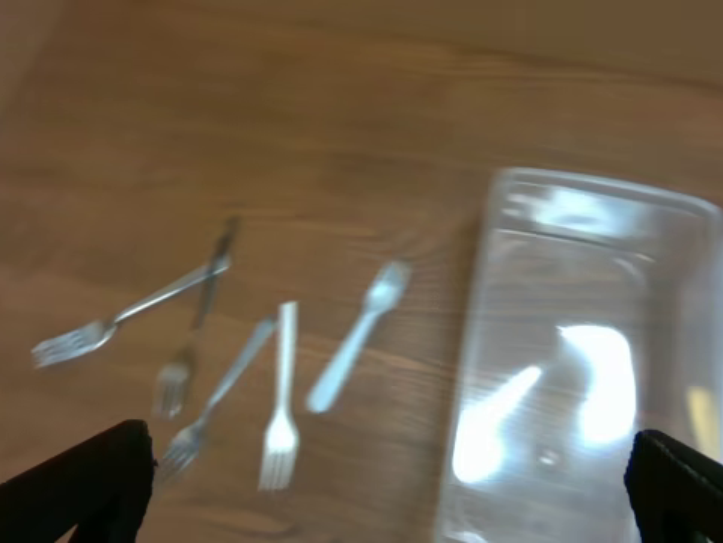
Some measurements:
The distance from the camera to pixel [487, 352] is 45 cm.
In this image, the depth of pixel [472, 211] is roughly 50 cm.
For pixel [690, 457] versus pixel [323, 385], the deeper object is pixel [323, 385].
